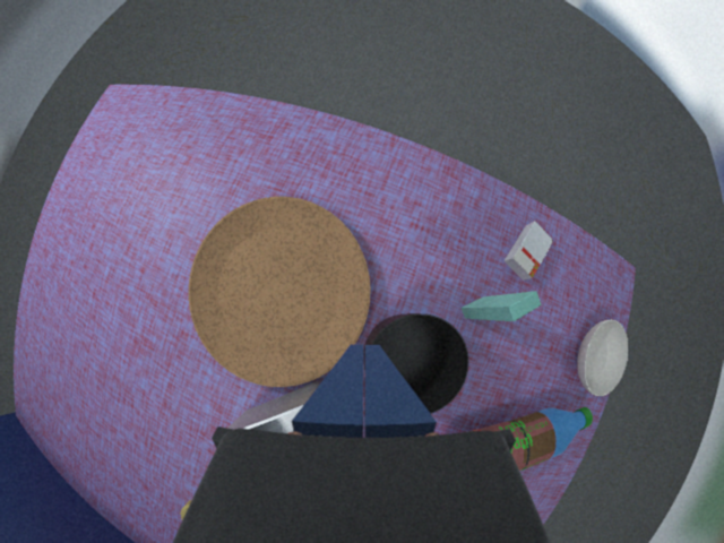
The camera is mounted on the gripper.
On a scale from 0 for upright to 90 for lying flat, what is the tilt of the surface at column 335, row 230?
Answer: 64 degrees
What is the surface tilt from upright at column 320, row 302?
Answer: 90 degrees
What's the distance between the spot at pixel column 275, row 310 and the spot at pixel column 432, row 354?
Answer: 17.8 cm
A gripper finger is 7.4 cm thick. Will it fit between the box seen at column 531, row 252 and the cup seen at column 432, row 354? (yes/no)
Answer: yes
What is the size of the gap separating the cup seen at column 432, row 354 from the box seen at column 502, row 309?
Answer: 3.5 cm
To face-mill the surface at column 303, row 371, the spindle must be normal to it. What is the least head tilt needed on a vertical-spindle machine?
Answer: 26 degrees
